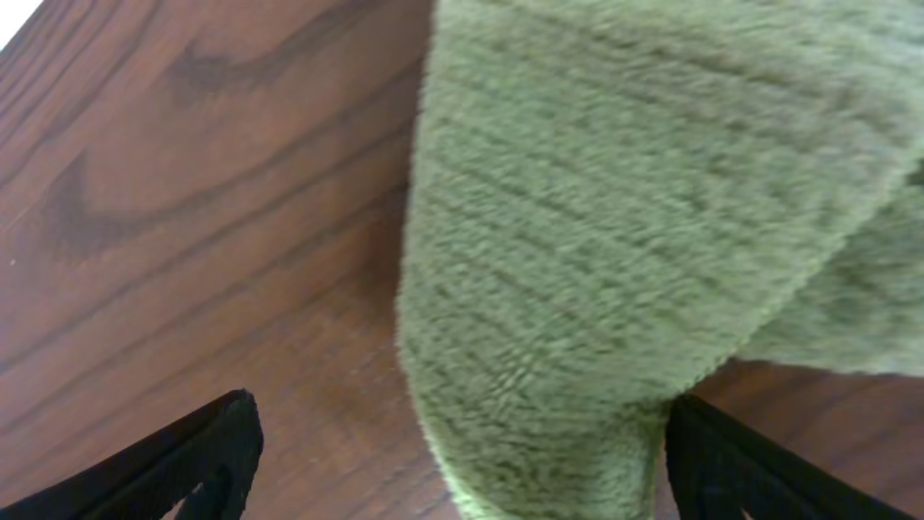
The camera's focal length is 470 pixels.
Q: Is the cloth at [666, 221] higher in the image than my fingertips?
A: Yes.
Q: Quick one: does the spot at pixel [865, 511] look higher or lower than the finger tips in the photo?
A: The spot at pixel [865, 511] is lower in the photo.
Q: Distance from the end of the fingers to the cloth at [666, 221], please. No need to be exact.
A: 6 cm away.
